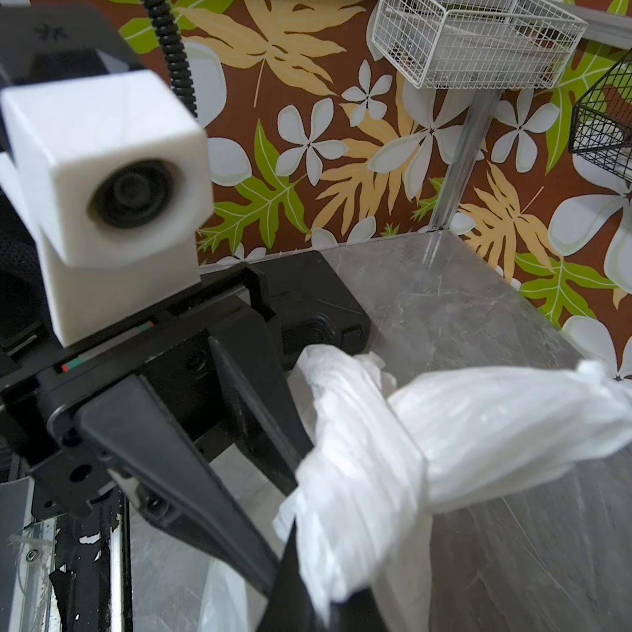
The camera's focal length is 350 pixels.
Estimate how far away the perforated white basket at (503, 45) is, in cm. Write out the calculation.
Actual size ≈ 29.6 cm
Edge pixels: (374, 44), (576, 44)
Size in the image = 576 - 374 = 202 px
Distance = focal length · actual size / size in the image = 350 · 29.6 / 202 = 51.3 cm
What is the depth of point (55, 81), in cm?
6.6
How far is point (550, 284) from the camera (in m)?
0.678
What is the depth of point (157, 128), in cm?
7.3
